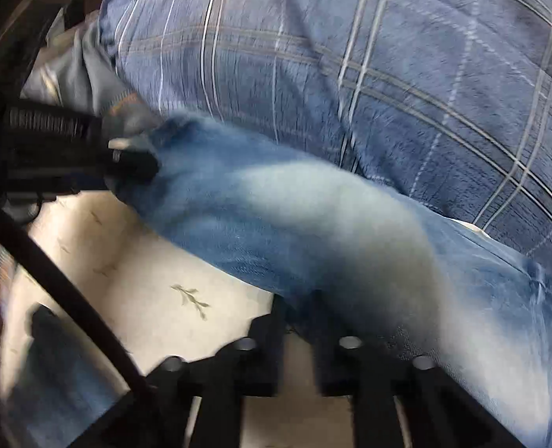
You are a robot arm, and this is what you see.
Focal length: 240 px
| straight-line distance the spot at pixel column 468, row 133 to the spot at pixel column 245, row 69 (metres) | 0.187 |
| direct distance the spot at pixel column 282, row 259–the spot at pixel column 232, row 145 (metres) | 0.078 |
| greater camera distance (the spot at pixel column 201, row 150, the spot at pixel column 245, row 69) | spot at pixel column 245, row 69 |
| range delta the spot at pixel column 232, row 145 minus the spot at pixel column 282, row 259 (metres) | 0.031 |
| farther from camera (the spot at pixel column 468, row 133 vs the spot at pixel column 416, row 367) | spot at pixel column 468, row 133 |
